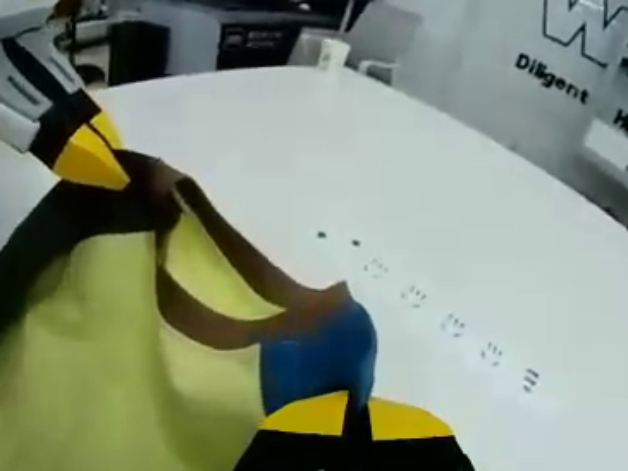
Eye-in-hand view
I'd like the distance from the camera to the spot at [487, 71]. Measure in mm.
2023
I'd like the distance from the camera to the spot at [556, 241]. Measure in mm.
441
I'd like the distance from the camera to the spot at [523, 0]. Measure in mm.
1665
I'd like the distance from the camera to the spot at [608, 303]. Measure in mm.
351
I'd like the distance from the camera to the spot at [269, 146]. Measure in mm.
455
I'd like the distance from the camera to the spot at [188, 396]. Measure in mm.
156
